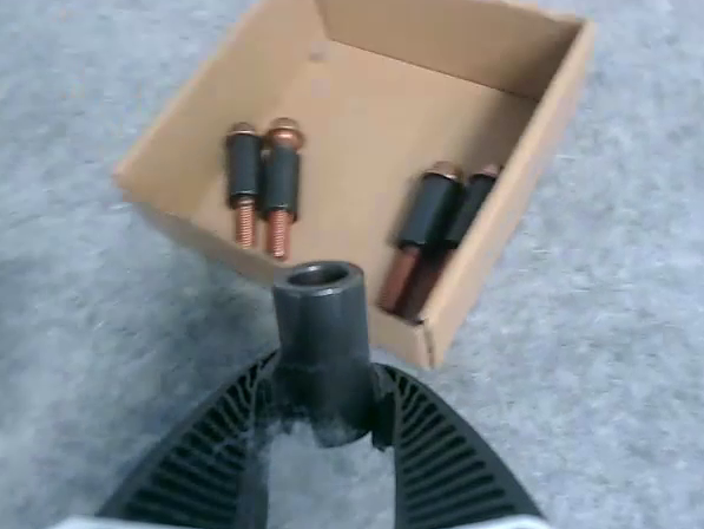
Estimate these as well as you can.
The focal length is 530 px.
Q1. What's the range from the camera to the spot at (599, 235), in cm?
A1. 22.7cm

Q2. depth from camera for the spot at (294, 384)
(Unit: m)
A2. 0.109m

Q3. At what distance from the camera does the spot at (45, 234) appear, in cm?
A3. 28.1cm

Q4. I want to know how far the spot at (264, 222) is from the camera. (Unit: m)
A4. 0.257m

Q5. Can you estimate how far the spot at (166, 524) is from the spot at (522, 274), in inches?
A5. 7.1in

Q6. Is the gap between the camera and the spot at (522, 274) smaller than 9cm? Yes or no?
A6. No

